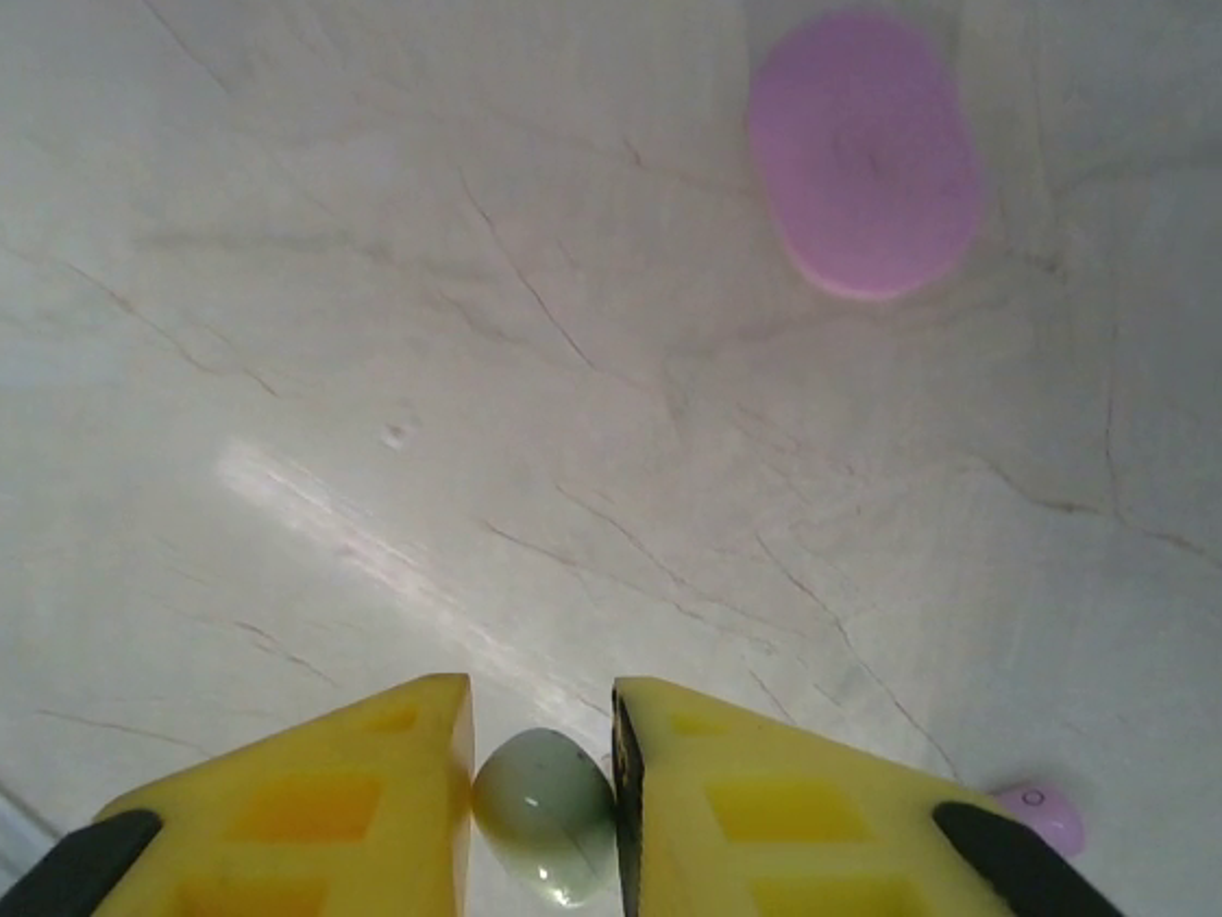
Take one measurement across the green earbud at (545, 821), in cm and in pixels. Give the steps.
True span ~ 1.4 cm
Opposite edges: (504, 863), (598, 769)
Span in the image = sqrt((598 - 504)**2 + (863 - 769)**2) = 133 px
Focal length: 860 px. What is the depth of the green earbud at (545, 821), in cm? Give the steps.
Distance from the camera = focal length * true span / span in the image = 860 * 1.4 / 133 = 9.1 cm
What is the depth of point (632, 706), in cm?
8.1
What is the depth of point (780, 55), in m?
0.18
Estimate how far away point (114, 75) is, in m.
0.24
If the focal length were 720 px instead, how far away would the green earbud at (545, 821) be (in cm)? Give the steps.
Distance from the camera = focal length * true span / span in the image = 720 * 1.4 / 133 = 7.6 cm
